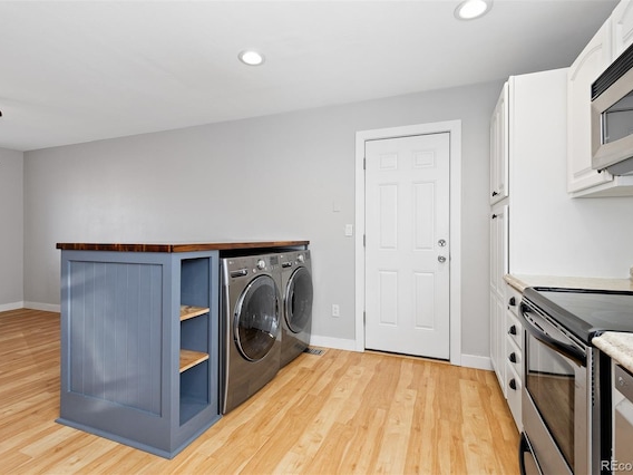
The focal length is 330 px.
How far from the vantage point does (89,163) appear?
14.9 ft

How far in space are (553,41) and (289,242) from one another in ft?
7.63

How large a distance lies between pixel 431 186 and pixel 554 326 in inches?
75.7

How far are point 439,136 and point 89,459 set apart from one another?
10.4 ft

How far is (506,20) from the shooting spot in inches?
76.2

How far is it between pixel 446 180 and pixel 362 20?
145 cm

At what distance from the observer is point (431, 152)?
2.87 meters

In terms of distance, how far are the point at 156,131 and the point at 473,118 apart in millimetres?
3555

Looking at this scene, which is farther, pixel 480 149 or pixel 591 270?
pixel 480 149

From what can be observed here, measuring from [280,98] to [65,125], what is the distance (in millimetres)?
2717

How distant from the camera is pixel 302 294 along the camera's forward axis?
2.95 meters

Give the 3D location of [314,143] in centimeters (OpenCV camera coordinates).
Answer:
(-2, -94, 328)

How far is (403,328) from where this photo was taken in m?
2.96

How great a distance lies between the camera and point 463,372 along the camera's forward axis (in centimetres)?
262

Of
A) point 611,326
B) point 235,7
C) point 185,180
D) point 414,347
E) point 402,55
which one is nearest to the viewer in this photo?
point 611,326

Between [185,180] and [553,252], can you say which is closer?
[553,252]

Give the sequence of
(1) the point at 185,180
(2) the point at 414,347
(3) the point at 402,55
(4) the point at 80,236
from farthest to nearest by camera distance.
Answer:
(4) the point at 80,236
(1) the point at 185,180
(2) the point at 414,347
(3) the point at 402,55

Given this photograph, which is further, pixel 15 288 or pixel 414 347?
pixel 15 288

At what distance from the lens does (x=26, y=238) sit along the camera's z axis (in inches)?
198

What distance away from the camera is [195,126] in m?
3.88

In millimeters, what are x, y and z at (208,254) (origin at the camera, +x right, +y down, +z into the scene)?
(-603, 96, 1845)

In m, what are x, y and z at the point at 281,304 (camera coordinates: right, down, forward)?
(-0.27, 0.52, 2.53)

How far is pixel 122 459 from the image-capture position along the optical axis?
1.59 m
